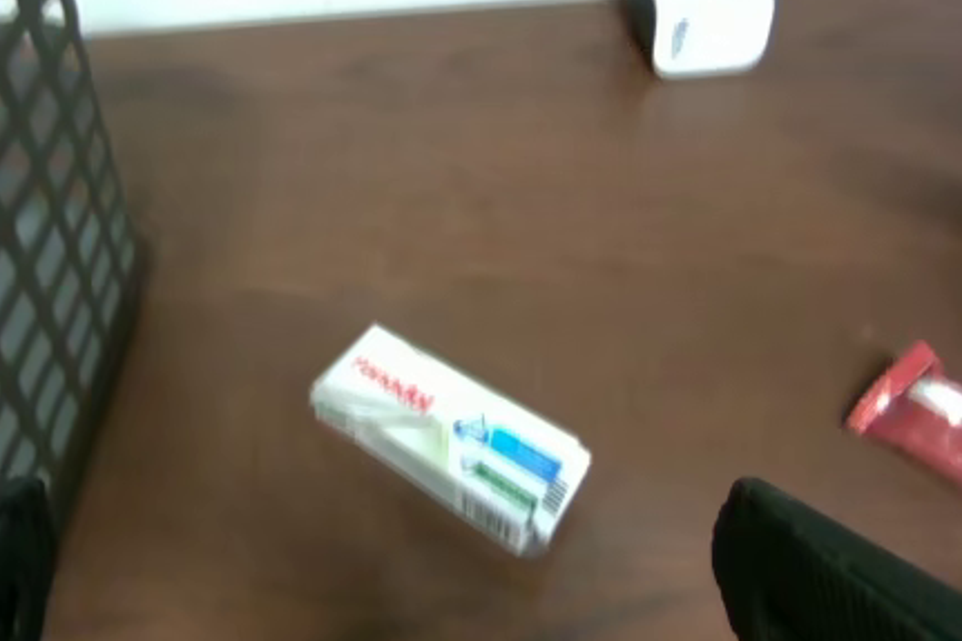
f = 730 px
Prompt: For my lab report, what is the width of the Panadol box at pixel (498, 463)? A rough figure will do.
Response: about 2 in

Prompt: How long is the Panadol box at pixel (498, 463)? A rough figure will do.
Response: about 5 in

